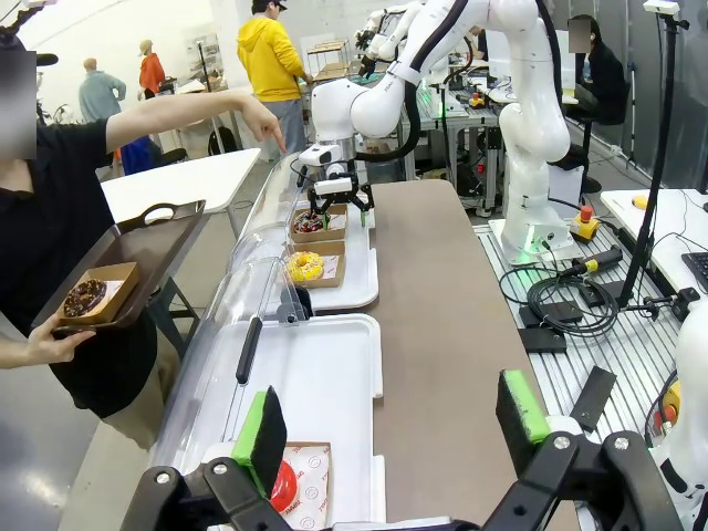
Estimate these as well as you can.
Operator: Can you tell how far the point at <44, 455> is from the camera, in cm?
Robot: About 145.1 cm
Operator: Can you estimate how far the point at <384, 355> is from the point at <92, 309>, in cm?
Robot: About 49.0 cm
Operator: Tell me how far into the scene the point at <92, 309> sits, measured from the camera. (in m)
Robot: About 0.548 m
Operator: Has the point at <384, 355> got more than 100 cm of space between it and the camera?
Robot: No
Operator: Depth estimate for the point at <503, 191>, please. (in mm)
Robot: About 2687 mm
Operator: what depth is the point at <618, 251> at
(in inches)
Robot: About 37.8 in
